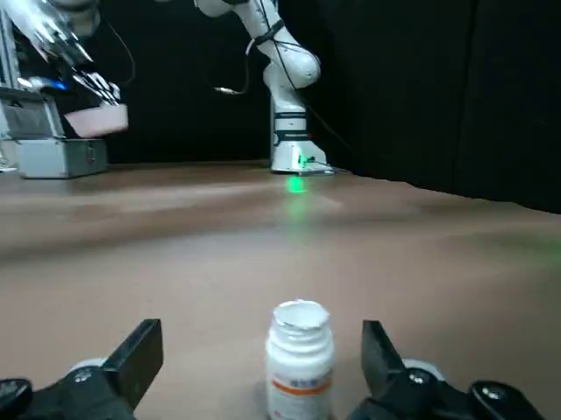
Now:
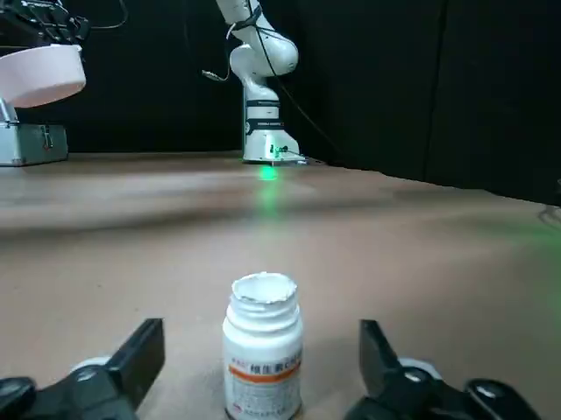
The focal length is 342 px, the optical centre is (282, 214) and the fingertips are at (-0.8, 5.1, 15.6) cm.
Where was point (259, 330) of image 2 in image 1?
[297, 351]
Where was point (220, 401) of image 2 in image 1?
[262, 408]
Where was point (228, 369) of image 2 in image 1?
[271, 382]
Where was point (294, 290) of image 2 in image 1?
[327, 317]
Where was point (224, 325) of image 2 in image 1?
[268, 344]
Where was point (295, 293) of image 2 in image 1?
[327, 321]
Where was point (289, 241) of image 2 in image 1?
[315, 256]
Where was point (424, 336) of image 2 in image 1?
[442, 353]
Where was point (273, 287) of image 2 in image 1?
[309, 315]
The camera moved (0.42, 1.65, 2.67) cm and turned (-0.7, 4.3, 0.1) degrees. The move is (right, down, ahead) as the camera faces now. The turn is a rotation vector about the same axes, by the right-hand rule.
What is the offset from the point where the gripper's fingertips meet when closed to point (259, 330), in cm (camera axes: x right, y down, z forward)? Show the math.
Same point in image 1: (297, 351)
Lens distortion: small
Corrected for the turn = (297, 351) rotated by (0.7, -4.3, -0.1) degrees = (272, 346)
Parallax in y = 346 - 330 = 16 px
Pixels from centre = 346 - 214 = 132 px
Depth = (focal length * move down - pixels from centre * move ahead) / parallax = (342 * 1.65 - 132 * 2.67) / 16 = (564.3 - 352.44) / 16 = 211.86 / 16 = 13.2 cm
Right of the camera = (x - centre x) * depth / focal length = (259 - 282) * 13.2 / 342 = -0.9 cm
Down from the camera = (y - centre y) * depth / focal length = (330 - 214) * 13.2 / 342 = 4.5 cm
Offset = (right, down, depth) - fingertips = (-0.9, 4.5, 13.2) - (-0.8, 5.1, 15.6) = (-0.1, -0.6, -2.4) cm
Would closing now pinch that exact spot? yes
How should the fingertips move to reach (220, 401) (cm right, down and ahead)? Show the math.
Same point in image 1: (262, 408)
Lens distortion: small
Corrected for the turn = (262, 408) rotated by (0.7, -4.3, -0.1) degrees = (237, 404)
Parallax in x = 237 - 220 = 17 px
Pixels from centre = 237 - 282 = -45 px
Depth = (focal length * move right - pixels from centre * move ahead) / parallax = (342 * 0.42 - (-45) * 2.67) / 17 = (143.64 - (-120.15)) / 17 = 263.79 / 17 = 15.5 cm
Right of the camera = (x - centre x) * depth / focal length = (220 - 282) * 15.5 / 342 = -2.8 cm
Down from the camera = (y - centre y) * depth / focal length = (401 - 214) * 15.5 / 342 = 8.5 cm
Offset = (right, down, depth) - fingertips = (-2.8, 8.5, 15.5) - (-0.8, 5.1, 15.6) = (-2.0, 3.4, -0.1) cm
Would closing now pinch that exact spot? no
